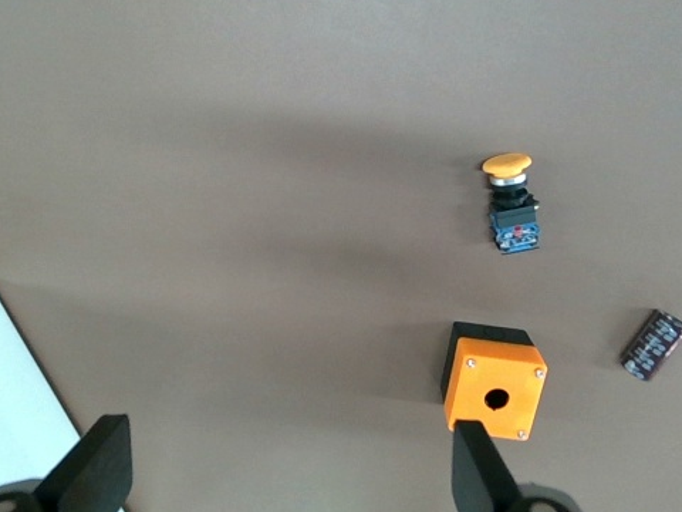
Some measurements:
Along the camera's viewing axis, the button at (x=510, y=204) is 459mm out.
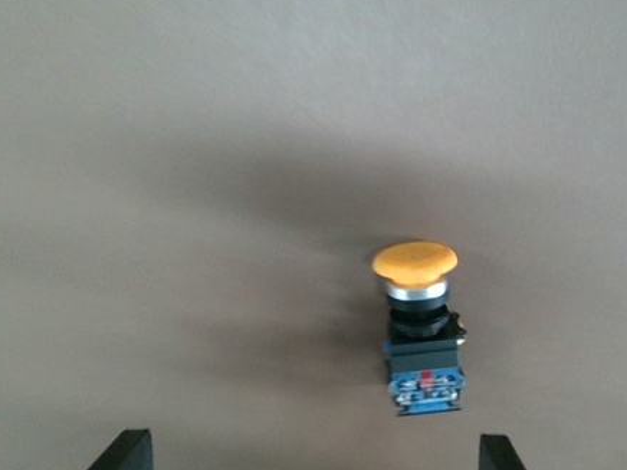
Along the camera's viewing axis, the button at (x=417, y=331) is 259mm out.
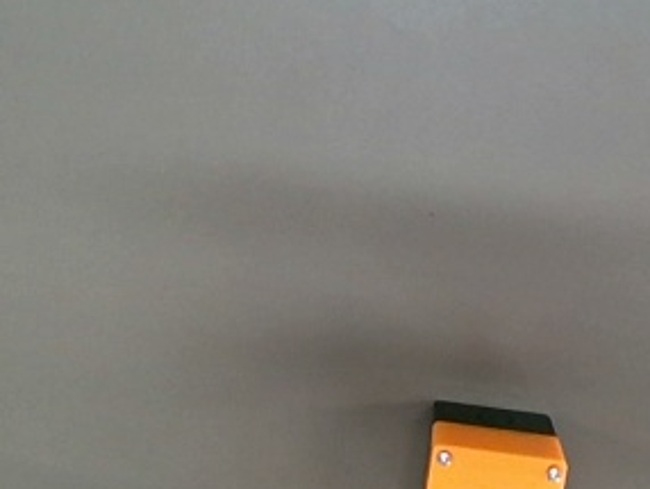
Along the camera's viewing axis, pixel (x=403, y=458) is 532mm out.
